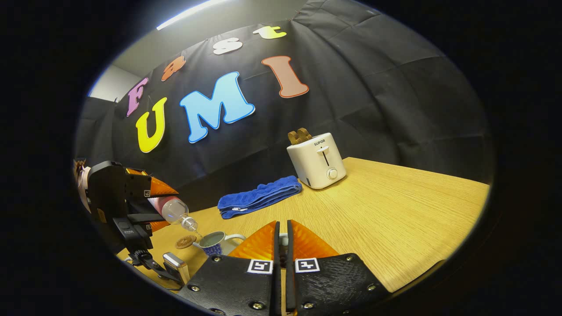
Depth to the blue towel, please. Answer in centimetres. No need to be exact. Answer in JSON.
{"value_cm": 46}
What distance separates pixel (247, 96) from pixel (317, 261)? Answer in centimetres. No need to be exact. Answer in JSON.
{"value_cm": 71}
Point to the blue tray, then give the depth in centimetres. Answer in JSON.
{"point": null, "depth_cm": null}
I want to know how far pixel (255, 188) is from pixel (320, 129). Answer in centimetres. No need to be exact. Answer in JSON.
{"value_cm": 45}
